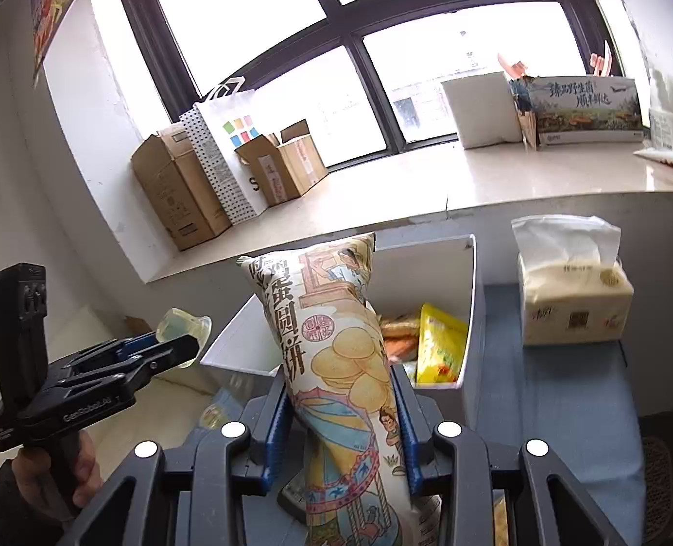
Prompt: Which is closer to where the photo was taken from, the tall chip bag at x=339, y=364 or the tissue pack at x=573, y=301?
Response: tall chip bag

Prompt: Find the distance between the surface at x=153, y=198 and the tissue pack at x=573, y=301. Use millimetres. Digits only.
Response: 1102

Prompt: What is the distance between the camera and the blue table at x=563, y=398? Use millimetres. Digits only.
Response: 216

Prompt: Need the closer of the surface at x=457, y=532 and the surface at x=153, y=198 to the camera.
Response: surface at x=457, y=532

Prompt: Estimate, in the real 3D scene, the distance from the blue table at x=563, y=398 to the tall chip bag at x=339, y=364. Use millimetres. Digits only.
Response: 277

